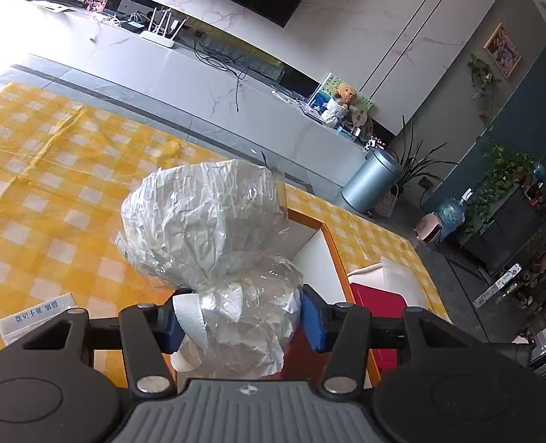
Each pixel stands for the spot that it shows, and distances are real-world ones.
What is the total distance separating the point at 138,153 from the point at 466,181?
115.07 inches

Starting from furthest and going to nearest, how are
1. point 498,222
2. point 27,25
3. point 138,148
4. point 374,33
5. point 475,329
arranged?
point 498,222 → point 475,329 → point 374,33 → point 27,25 → point 138,148

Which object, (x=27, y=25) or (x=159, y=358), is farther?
(x=27, y=25)

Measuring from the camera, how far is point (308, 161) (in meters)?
1.992

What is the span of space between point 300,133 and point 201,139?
0.630m

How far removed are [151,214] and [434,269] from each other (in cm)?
240.5

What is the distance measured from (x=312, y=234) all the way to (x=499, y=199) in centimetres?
289.8

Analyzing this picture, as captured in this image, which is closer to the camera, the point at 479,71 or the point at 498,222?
the point at 479,71

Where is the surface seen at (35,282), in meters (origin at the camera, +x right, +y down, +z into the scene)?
(-0.239, 0.064, 0.254)

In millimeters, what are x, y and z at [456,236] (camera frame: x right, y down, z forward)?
(1826, 150, 2792)

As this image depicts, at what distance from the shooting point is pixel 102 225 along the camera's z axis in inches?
14.10

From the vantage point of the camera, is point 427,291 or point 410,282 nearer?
point 410,282

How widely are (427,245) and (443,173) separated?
68.5 centimetres

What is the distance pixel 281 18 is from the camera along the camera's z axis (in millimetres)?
1504

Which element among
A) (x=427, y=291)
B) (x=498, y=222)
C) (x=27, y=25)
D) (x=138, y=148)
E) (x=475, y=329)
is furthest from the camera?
(x=498, y=222)

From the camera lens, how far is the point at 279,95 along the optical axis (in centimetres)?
178.7

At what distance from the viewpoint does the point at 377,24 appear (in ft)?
5.423

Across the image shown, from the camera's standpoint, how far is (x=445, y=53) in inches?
70.84

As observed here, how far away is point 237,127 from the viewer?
5.817 feet

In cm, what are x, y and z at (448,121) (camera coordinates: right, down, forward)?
(142.4, -78.9, 218.4)

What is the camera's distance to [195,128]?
1.586 meters

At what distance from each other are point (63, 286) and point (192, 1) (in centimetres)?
178.7

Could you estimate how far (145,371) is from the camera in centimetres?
6.2
